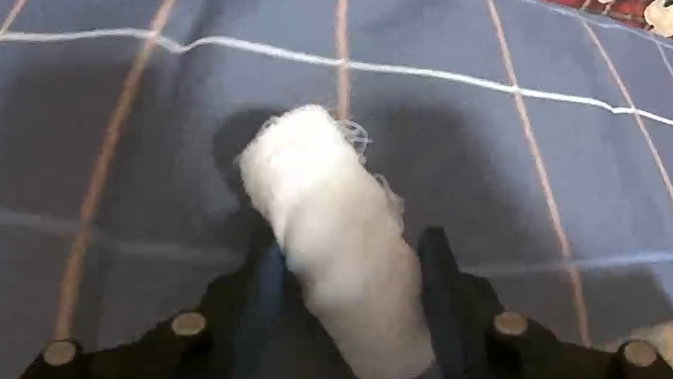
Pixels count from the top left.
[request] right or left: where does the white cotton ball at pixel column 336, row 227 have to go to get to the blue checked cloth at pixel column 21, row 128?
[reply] left
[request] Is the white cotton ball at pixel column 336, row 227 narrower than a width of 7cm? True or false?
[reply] True.
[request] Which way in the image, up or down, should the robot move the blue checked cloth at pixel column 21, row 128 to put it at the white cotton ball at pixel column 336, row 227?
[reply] down
